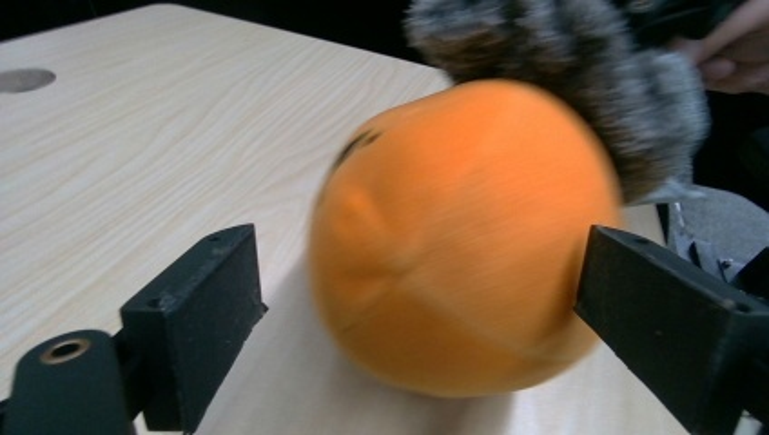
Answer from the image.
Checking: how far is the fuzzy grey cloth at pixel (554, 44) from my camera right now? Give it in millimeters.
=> 133
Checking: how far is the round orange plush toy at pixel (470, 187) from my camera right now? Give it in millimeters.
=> 89
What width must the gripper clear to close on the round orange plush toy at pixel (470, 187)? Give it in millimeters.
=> 69
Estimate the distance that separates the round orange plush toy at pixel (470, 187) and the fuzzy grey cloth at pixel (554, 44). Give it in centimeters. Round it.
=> 8
